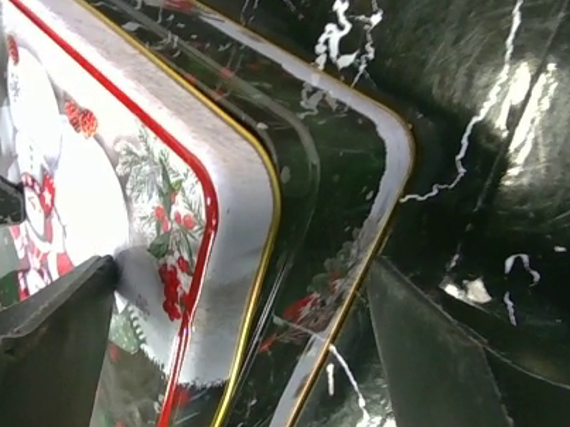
1. I want the depth gap: how far behind the spot at x=275, y=272 is the spot at x=388, y=99 (cm)?
approx. 3.4 cm
2. Is the spot at x=327, y=125 less than 7.8 cm from the camera? Reply YES or NO.
NO
3. In this image, which is closer: the spot at x=419, y=55 or the spot at x=71, y=395?
the spot at x=71, y=395
4. Roughly how far is the spot at x=388, y=99 from the spot at x=477, y=28 in the actual scene (cm)?
approx. 3.1 cm
5. depth of the spot at x=477, y=28
Use cm.
approx. 14.0 cm
6. What is the distance between the camera and the spot at x=478, y=10 (cm)?
approx. 13.9 cm
